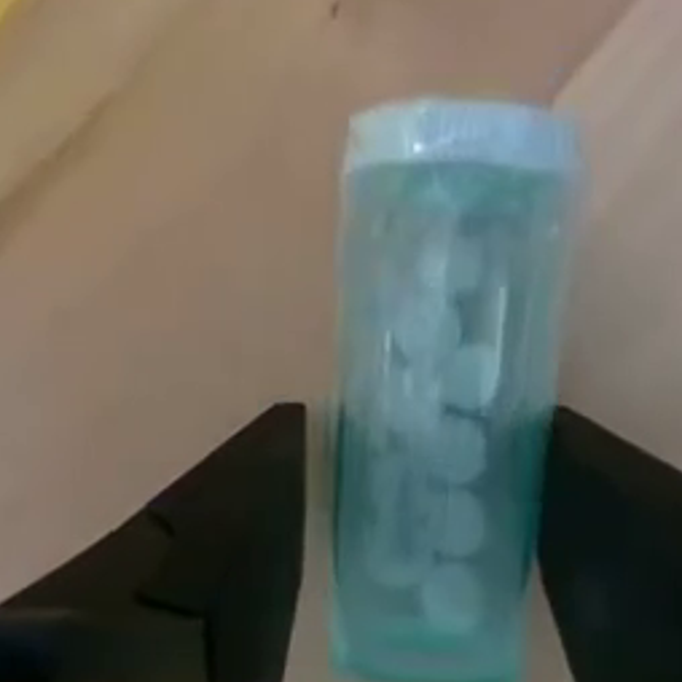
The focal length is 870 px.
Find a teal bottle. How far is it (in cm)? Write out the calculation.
Position in the image: (447, 460)
Edge pixels: (339, 382), (553, 406)
Span in the image = sqrt((553 - 339)**2 + (406 - 382)**2) = 215 px
True span ~ 2.5 cm
Distance from the camera = focal length * true span / span in the image = 870 * 2.5 / 215 = 10.1 cm
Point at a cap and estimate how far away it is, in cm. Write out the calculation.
Position in the image: (463, 135)
Edge pixels: (347, 140), (575, 137)
Span in the image = sqrt((575 - 347)**2 + (140 - 137)**2) = 228 px
True span ~ 2.7 cm
Distance from the camera = focal length * true span / span in the image = 870 * 2.7 / 228 = 10.3 cm
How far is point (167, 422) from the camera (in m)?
0.11
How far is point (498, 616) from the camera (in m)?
0.10
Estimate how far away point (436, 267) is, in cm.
9.9
